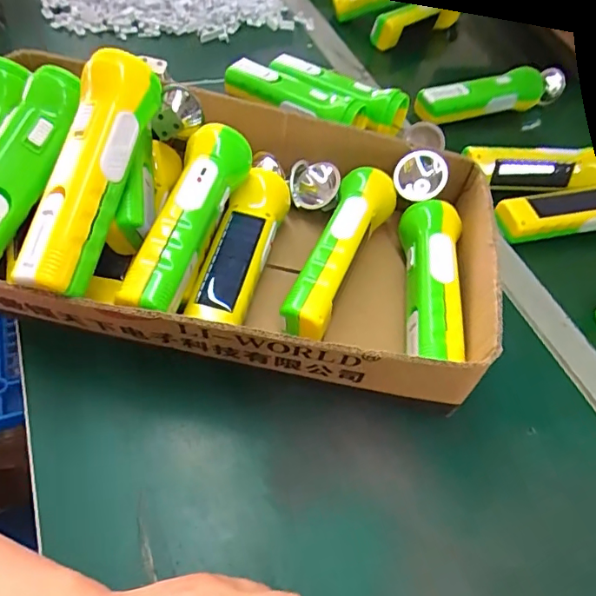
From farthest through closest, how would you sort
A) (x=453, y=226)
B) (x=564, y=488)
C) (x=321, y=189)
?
(x=321, y=189)
(x=453, y=226)
(x=564, y=488)

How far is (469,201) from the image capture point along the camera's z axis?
43.4 cm

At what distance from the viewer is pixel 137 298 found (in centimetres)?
31.3

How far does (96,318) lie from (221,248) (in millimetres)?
108

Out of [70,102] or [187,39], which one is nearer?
[70,102]

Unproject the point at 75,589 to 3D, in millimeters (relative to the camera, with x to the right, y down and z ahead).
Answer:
(-103, 134, 233)

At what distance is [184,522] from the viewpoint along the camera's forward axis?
0.308m

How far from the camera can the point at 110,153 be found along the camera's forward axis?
31.2 centimetres

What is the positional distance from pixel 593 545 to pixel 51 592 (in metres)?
0.323

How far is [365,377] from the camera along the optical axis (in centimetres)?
33.5

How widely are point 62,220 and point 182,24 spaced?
443 mm

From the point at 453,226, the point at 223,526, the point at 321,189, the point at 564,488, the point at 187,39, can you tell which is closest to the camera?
the point at 223,526

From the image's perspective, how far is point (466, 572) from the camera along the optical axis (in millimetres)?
315

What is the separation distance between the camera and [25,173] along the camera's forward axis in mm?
373

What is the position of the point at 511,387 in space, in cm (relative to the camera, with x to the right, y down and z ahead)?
(16.7, 7.0, 39.6)

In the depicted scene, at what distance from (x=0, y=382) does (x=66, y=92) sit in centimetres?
31.9

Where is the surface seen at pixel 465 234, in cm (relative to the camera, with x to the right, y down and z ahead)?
(14.0, -5.4, 42.4)

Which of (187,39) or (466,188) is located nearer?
(466,188)

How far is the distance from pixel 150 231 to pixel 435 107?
0.402 metres

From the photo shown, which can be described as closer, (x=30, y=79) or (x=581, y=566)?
(x=581, y=566)

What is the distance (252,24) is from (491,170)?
40.9cm

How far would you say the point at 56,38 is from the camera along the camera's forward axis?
0.651 metres

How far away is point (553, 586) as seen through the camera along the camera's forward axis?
1.031 ft
